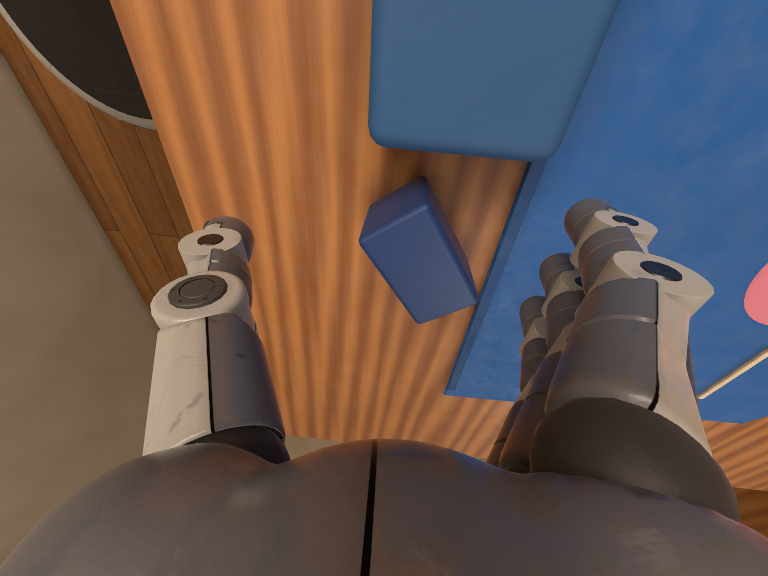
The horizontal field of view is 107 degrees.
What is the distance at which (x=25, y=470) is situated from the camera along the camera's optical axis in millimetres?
1135

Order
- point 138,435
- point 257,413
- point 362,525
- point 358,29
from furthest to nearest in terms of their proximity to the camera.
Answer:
1. point 138,435
2. point 358,29
3. point 257,413
4. point 362,525

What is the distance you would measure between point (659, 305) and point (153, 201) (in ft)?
5.327

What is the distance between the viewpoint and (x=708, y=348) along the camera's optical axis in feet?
1.642

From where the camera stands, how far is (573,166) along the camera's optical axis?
1.120 feet

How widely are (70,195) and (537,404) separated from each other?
180.3 centimetres

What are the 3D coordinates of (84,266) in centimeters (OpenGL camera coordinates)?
(-134.6, 9.7, -127.1)

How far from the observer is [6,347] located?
1.037m

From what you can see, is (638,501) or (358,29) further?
(358,29)

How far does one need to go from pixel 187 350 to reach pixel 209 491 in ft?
0.171

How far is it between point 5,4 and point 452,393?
4.551 feet

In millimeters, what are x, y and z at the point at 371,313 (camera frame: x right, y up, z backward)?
(-23, -47, -524)

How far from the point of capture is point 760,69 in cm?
27.7

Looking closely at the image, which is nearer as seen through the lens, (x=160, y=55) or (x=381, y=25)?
(x=381, y=25)

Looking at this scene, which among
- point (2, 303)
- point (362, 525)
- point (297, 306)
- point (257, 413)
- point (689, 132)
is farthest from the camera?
point (2, 303)

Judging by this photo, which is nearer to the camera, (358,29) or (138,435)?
(358,29)

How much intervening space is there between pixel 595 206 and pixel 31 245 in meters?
1.727

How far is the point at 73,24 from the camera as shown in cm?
68.0

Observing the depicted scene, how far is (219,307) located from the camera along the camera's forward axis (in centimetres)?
9.3

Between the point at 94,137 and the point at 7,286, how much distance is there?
2.059ft

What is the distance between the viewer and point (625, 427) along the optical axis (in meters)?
0.041

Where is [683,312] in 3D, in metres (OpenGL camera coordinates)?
(0.073, -0.006, -0.069)

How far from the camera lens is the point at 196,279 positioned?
10.1 centimetres
